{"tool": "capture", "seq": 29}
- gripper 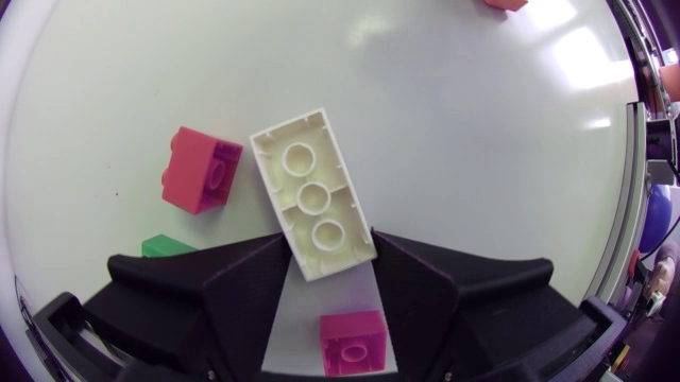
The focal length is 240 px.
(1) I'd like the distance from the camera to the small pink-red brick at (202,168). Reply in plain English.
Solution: Estimated at 82 mm.
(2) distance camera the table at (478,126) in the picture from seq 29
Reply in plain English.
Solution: It's about 113 mm away.
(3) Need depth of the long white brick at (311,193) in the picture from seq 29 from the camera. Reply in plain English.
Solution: Roughly 87 mm from the viewpoint.
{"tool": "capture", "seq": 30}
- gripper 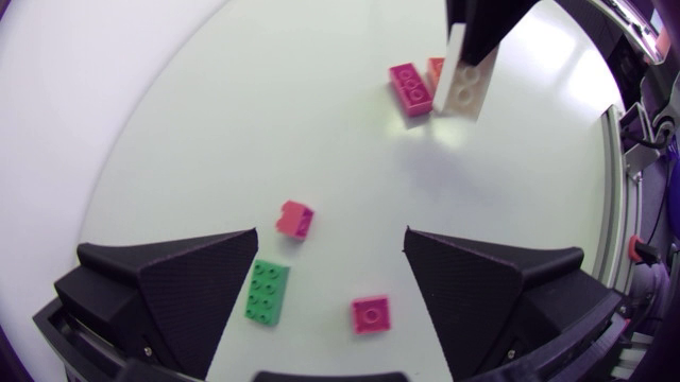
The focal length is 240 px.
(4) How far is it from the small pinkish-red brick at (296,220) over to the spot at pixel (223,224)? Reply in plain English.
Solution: That's roughly 108 mm.
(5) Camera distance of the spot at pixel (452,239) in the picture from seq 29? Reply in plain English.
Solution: About 114 mm from the camera.
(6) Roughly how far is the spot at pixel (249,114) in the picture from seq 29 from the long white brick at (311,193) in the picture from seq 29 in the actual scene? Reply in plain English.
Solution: I'd say 55 mm.
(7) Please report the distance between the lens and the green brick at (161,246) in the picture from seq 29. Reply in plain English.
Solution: Around 98 mm.
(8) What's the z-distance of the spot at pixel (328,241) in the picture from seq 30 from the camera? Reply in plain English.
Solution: About 229 mm.
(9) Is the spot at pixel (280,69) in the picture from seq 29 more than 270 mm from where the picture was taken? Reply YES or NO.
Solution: NO
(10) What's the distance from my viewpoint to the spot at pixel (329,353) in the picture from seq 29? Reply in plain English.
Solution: It's about 94 mm away.
